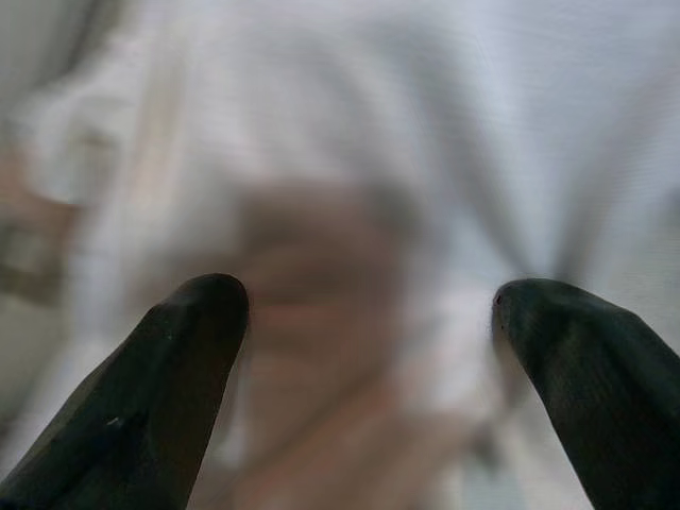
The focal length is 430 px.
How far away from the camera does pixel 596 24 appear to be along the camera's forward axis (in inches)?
2.84

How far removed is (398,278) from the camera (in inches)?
3.91

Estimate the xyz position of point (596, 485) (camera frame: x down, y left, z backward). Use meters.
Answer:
(0.038, -0.042, -0.070)

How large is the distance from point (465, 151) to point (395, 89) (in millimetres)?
18

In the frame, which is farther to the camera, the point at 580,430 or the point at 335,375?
the point at 335,375

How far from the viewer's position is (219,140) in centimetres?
9.6

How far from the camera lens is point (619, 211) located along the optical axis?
3.31 inches

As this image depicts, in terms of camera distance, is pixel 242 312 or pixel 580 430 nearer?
pixel 580 430

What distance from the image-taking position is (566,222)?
91 millimetres

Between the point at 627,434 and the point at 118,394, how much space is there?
0.244 ft

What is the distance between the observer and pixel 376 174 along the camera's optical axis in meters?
0.089

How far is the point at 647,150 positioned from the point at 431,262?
0.152 feet

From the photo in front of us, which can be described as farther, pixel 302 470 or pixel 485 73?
pixel 302 470

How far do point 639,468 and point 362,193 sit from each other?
2.57 inches

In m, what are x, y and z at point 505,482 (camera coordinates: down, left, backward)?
(0.056, -0.040, -0.105)

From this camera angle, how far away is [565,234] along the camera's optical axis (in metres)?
0.092

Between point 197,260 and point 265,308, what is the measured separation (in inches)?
0.85

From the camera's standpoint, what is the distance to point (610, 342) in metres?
0.068

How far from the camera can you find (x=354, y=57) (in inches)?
3.14

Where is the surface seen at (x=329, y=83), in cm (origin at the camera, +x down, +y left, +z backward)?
(-3.4, 0.3, -8.4)

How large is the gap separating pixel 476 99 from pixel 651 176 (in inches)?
1.44
